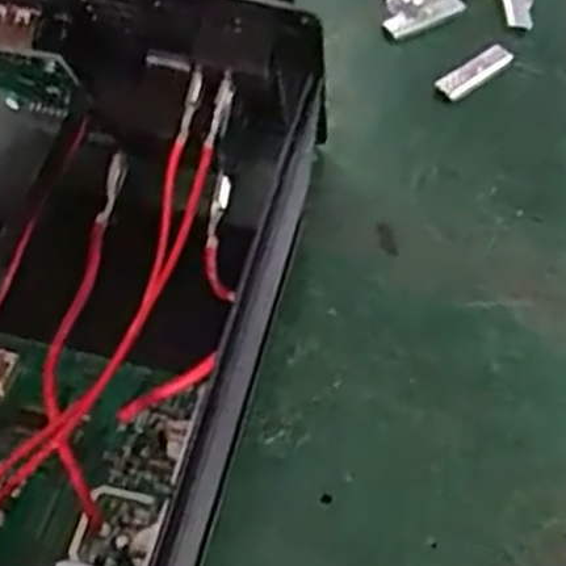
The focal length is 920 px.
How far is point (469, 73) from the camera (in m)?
0.299
